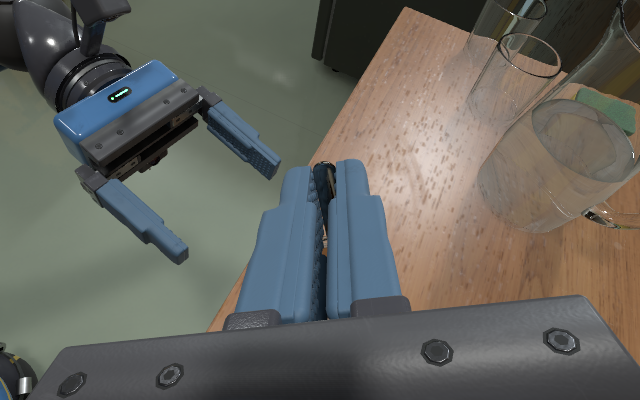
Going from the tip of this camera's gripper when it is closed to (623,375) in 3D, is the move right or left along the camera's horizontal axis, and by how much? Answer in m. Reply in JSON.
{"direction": "right", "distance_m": 0.036}

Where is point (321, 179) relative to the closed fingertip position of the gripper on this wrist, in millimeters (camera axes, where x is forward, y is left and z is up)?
(-6, 3, 5)

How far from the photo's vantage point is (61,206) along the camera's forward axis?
1200mm

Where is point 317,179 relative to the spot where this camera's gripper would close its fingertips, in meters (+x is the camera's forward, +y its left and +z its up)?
(-0.006, 0.005, 0.005)

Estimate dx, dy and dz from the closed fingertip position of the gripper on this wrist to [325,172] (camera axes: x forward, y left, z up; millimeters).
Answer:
(-8, 2, 8)

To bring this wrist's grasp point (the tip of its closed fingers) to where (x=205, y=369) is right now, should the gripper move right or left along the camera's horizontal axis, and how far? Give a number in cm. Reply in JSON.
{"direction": "left", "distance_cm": 2.3}

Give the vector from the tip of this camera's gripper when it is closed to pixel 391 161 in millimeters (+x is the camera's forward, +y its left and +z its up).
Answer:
(305, -82, 44)

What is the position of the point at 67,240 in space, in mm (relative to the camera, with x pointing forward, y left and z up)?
(1149, 759, -122)

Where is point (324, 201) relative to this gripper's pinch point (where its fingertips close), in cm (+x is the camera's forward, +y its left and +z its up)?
(-0.1, 0.2, -0.3)

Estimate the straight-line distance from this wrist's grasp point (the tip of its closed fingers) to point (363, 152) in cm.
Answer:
31.4

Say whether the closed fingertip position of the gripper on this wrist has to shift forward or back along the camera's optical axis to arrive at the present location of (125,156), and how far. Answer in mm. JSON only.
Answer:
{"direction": "forward", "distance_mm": 143}

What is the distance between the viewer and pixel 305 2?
6.394ft

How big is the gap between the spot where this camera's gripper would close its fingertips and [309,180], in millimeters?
18

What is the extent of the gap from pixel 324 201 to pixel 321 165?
0.054 ft

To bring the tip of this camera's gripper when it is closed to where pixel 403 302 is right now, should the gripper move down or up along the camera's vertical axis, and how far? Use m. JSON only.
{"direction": "down", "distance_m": 0.024}

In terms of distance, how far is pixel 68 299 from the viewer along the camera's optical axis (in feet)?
3.497

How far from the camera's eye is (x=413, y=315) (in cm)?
6.5

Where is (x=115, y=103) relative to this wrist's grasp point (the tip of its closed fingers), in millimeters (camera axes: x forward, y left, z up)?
(133, 157, 70)
